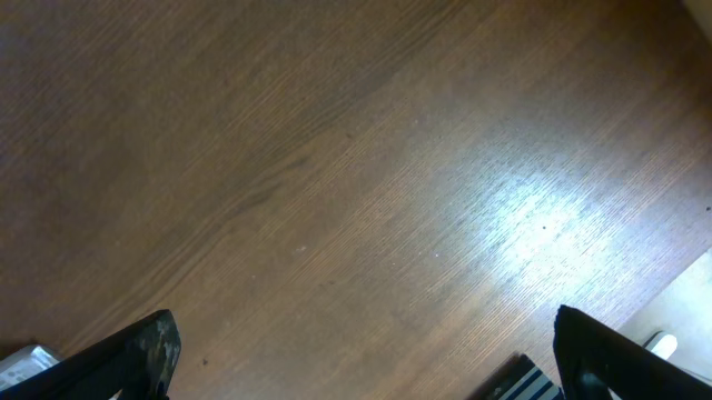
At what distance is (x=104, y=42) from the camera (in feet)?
1.02

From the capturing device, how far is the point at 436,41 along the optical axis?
338mm

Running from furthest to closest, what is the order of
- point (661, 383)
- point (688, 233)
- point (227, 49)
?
1. point (688, 233)
2. point (227, 49)
3. point (661, 383)

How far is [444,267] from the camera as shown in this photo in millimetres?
372

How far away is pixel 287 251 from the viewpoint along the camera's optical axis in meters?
0.35

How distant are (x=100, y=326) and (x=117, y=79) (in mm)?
235

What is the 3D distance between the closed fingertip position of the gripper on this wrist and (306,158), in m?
0.26

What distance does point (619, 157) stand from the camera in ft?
1.22

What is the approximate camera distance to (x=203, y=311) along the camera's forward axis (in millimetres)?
354

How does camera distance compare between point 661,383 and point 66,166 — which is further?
point 66,166

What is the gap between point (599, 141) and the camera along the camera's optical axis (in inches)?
14.47

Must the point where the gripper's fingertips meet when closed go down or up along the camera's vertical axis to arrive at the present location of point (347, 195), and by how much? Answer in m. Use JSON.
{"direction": "up", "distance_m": 0.038}

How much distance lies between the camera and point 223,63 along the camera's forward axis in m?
0.32

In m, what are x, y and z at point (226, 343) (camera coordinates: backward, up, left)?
(-0.361, -0.146, 0.127)

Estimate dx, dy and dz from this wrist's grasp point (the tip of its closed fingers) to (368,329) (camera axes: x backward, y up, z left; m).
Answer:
(-0.279, -0.101, -0.017)

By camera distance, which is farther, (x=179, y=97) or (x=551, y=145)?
(x=551, y=145)

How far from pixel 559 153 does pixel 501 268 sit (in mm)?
131

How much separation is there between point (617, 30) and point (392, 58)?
8.98 inches

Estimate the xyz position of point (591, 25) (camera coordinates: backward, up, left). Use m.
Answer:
(-0.349, 0.170, -0.233)

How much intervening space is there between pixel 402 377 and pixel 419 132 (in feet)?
0.85

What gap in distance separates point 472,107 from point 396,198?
0.12 metres

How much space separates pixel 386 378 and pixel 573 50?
1.261ft

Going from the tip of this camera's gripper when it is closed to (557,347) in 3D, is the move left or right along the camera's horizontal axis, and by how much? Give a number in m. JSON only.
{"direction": "right", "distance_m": 0.050}

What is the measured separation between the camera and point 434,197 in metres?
0.36

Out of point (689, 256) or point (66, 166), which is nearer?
point (66, 166)

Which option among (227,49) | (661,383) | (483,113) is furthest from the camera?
(483,113)

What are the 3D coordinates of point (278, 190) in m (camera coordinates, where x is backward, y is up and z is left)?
(-0.344, 0.008, 0.071)
